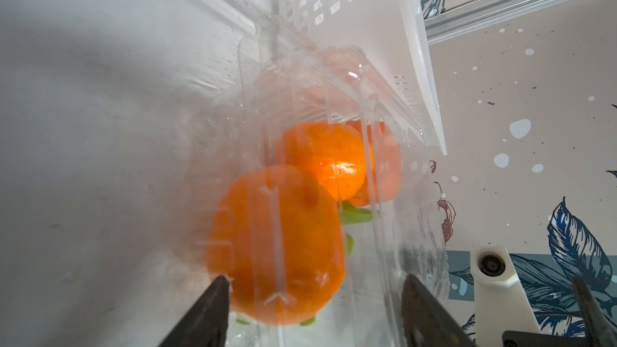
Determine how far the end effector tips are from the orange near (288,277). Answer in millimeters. 12
